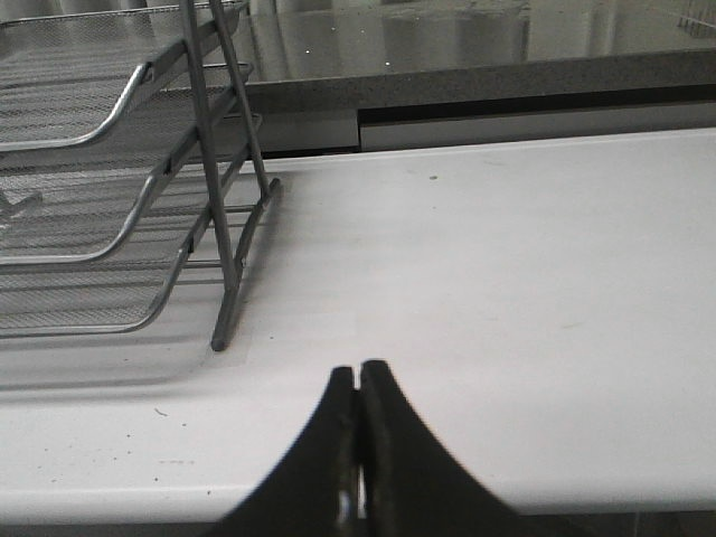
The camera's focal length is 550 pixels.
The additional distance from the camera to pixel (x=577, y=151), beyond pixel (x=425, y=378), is 28.4 centimeters.
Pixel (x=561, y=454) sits 29.4 centimeters from the camera.
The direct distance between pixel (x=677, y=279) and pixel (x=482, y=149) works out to 29.7 centimeters.
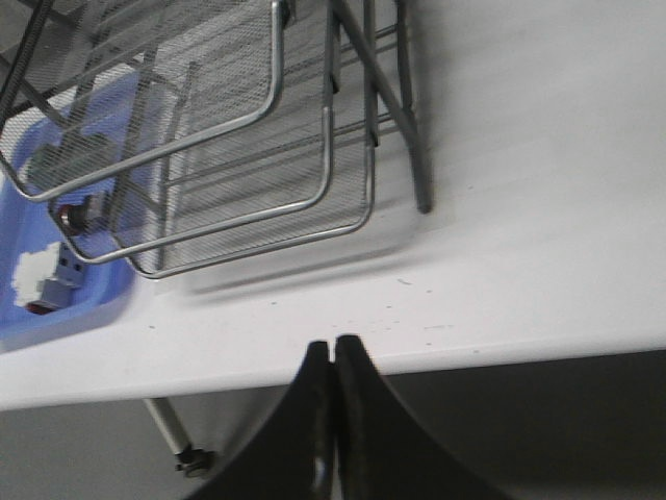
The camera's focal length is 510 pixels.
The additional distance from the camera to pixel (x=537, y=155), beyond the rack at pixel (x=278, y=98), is 8.7 centimeters.
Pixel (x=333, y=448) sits 8.5 centimeters from the camera.
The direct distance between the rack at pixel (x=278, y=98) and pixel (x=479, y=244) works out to 17.5 centimeters.
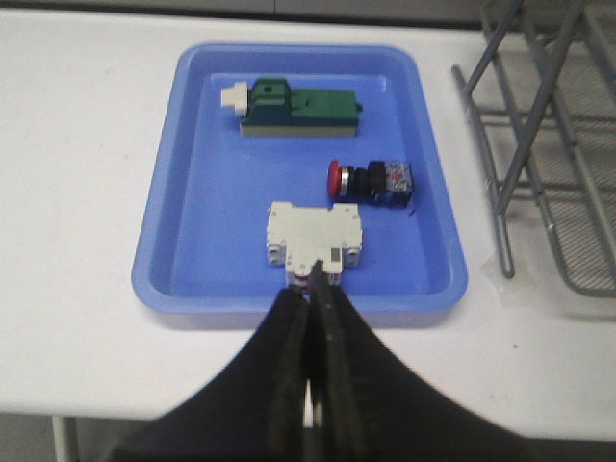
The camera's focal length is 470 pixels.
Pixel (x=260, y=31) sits 59.5 centimeters from the camera.
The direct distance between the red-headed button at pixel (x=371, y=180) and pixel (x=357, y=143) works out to 7.7 centimeters.
